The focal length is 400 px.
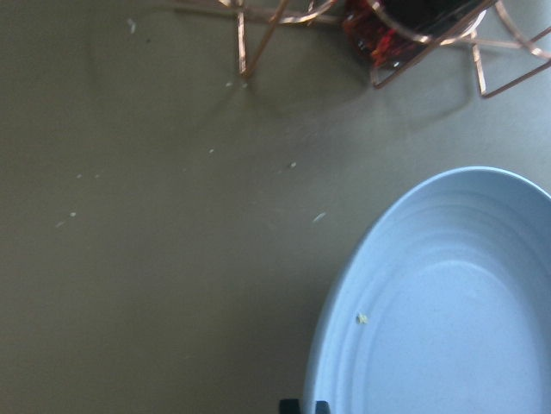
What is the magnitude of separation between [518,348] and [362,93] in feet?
0.588

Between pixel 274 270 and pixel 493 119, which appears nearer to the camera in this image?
pixel 274 270

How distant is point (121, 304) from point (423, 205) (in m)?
0.158

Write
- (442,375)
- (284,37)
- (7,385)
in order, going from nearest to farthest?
(7,385)
(442,375)
(284,37)

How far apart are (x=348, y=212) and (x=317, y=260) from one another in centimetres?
3.7

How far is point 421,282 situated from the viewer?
21.0 cm

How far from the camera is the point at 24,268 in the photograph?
190mm

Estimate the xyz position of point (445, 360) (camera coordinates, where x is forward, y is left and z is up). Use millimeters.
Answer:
(209, -89, -79)

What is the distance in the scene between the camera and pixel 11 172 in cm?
19.4

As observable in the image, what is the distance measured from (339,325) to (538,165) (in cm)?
22.5

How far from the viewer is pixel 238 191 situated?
227 mm

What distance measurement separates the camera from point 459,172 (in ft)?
0.651

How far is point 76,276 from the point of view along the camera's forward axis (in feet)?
0.644

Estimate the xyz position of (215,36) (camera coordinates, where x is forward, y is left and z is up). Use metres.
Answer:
(0.237, 0.036, 0.102)

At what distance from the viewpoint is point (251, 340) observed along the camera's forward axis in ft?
0.706

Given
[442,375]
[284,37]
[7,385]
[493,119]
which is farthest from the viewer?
[493,119]

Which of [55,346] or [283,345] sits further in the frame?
[283,345]

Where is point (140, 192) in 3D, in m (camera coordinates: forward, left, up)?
(0.211, 0.071, 0.009)

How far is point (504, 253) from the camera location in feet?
0.747

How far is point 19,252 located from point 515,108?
1.109ft

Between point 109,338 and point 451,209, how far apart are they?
18.5 centimetres

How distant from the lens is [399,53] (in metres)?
0.237

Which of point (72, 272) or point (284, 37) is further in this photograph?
point (284, 37)
